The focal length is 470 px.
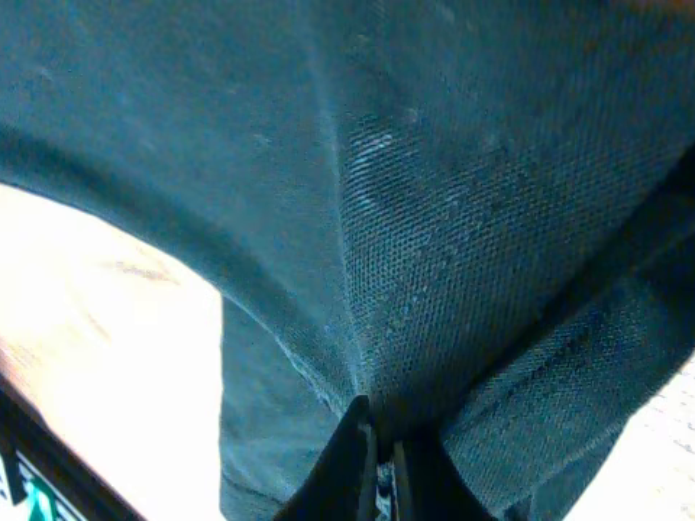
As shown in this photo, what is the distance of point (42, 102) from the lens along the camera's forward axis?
214 mm

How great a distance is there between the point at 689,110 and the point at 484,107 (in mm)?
40

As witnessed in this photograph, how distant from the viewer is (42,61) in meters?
0.205

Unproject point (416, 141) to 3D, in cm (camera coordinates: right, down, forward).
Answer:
(1.6, -2.8, 10.9)

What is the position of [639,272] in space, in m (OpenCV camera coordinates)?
(0.062, 0.003, 0.095)

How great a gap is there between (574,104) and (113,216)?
0.184m

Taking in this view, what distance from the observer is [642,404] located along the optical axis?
0.339 ft

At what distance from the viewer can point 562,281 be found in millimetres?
96

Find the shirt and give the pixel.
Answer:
[477, 217]

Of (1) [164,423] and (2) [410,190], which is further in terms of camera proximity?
(1) [164,423]

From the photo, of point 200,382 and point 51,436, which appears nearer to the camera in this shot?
point 200,382

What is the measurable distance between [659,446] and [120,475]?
0.310m

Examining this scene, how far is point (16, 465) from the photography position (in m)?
0.356

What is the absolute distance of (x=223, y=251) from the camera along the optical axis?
175mm

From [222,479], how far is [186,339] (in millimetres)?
67

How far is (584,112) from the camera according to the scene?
91 millimetres

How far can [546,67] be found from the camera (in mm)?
95

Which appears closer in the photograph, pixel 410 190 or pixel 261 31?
pixel 410 190
